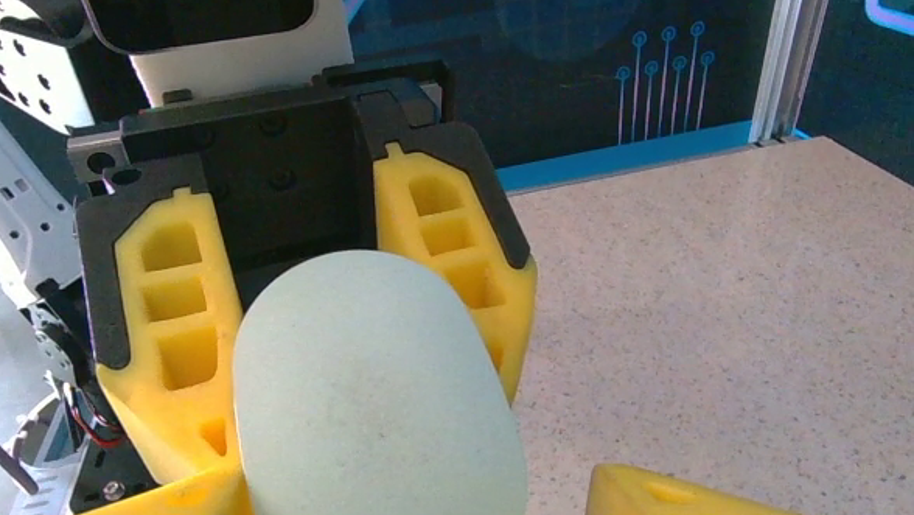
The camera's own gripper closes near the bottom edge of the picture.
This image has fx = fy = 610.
the case near (378, 436) side-to-side offset from the jaws (centimeters):
0.7 to the left
gripper-frame up/down to the case near (378, 436) (centimeters):
1.4 up
